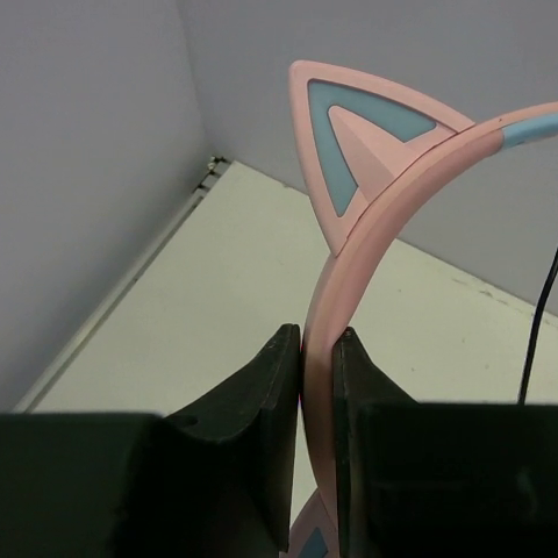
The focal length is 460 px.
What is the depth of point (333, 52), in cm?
45.4
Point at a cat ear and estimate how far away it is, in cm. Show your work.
Location: (363, 127)
Opposite edges: (290, 70), (395, 179)
Apparent span = √((395 - 290)² + (179 - 70)²) = 151 px
Real span ≈ 3.9 cm
Depth = focal length × real span / apparent span = 460 × 3.9 / 151 = 11.9 cm
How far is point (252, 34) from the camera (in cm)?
48.1
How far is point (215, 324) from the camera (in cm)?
57.4
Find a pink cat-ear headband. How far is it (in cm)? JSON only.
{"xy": [381, 145], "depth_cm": 11.9}
